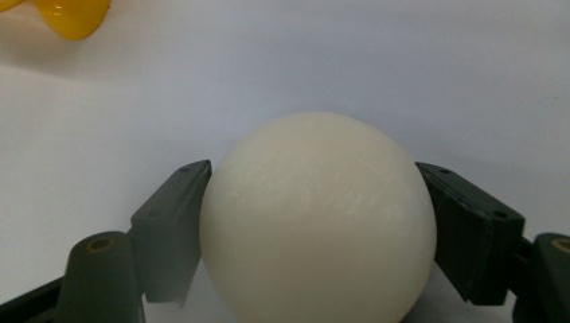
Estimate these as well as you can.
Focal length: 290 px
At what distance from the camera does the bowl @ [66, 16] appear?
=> 0.142 meters
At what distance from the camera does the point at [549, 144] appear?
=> 0.111 meters
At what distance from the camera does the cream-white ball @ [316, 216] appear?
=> 0.070 meters
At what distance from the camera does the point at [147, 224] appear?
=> 0.066 meters
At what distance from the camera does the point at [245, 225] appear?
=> 0.073 meters
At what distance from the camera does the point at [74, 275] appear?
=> 0.055 meters
